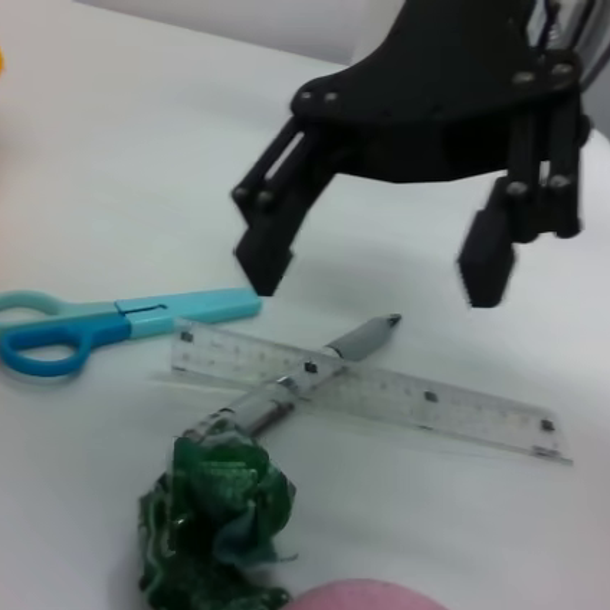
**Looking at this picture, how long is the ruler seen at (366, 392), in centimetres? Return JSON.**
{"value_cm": 15.9}

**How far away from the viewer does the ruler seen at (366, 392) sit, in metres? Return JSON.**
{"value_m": 0.347}

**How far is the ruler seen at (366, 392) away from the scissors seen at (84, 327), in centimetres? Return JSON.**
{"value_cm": 11.4}

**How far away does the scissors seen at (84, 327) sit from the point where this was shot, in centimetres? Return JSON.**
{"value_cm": 33.8}

